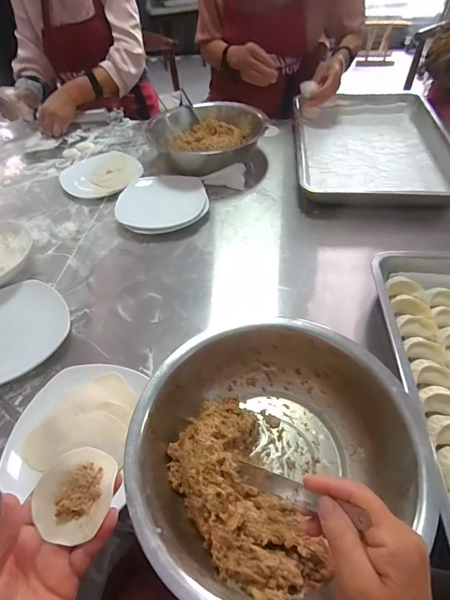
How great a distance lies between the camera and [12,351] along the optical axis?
497mm

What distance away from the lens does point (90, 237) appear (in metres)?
0.681

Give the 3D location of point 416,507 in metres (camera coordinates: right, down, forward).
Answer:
(0.166, 0.180, 0.298)

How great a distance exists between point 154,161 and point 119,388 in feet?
2.030

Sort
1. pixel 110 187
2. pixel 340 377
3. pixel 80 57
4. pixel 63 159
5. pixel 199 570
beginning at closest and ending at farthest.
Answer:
pixel 199 570, pixel 340 377, pixel 110 187, pixel 63 159, pixel 80 57

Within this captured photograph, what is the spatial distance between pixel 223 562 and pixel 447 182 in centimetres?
78.9

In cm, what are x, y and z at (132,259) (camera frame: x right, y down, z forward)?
(-17.2, -7.5, 63.9)

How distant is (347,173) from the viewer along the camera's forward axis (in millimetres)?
778

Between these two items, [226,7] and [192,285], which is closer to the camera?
[192,285]

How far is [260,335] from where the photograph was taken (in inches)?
16.70

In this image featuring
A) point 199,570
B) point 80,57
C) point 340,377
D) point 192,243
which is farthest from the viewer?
point 80,57

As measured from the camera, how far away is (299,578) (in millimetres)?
298

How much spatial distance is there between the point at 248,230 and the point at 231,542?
506 mm

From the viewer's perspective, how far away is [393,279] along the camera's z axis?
54.2cm

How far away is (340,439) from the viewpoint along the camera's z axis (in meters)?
0.408

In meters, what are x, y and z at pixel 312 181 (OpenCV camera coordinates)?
(0.192, -0.259, 0.755)

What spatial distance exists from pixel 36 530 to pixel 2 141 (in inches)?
41.59

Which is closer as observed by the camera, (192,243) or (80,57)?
(192,243)

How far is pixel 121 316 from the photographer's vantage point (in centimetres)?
55.2

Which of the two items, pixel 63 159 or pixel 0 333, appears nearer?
pixel 0 333

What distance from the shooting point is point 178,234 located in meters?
0.676

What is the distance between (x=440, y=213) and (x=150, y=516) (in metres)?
0.701

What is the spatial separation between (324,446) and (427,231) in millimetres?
474
